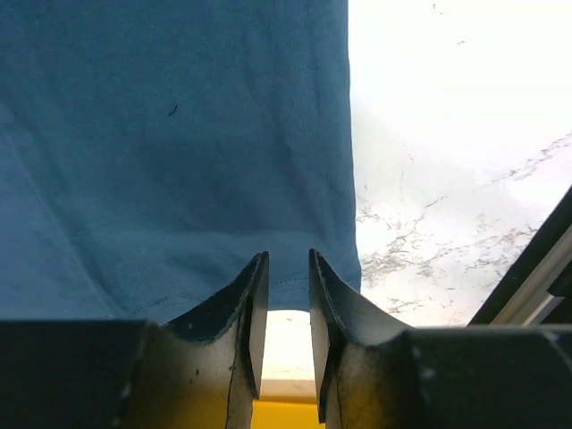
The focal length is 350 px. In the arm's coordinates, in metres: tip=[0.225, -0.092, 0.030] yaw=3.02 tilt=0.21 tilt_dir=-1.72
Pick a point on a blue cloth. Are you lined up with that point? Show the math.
Blue cloth: pixel (175, 138)
Going straight down, the gripper lands at: (287, 224)
Gap right in the image ≈ -0.043 m
Gap up in the image ≈ 0.046 m
Image right, in the arm's axes = (cos(yaw), sin(yaw)) = (cos(3.02), sin(3.02)) = (-0.993, 0.121)
Image up, in the arm's axes = (-sin(yaw), cos(yaw)) = (-0.121, -0.993)
Move = gap right × image right + gap up × image up = -0.043 × (-0.993, 0.121) + 0.046 × (-0.121, -0.993) = (0.037, -0.051) m
Goal = tip + move = (0.225, -0.092) + (0.037, -0.051) = (0.262, -0.143) m
Distance to move = √(0.037² + (-0.051)²) = 0.063 m
Lined up (within 0.02 m)? 0.063 ≥ 0.02, so no
